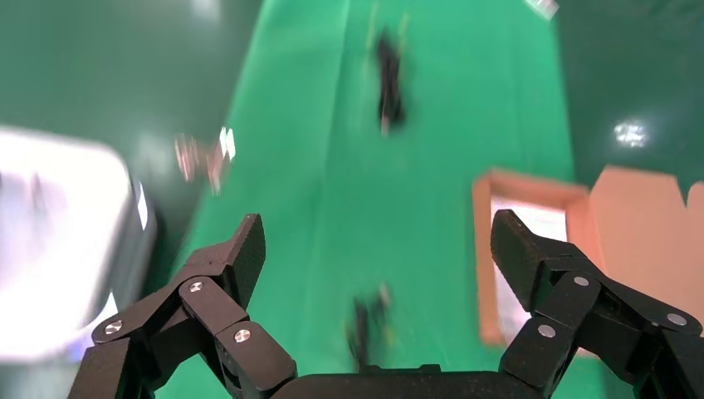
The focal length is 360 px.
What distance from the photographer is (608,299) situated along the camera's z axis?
3.91 inches

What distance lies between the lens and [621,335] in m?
0.09

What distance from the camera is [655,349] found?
8.4cm

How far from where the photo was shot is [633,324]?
91 mm

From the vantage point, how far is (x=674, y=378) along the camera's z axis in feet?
0.26

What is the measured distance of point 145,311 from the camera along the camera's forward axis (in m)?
0.09

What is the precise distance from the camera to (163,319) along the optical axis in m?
0.09

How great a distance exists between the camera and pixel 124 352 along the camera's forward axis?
3.05 inches

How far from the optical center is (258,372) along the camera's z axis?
0.234 feet
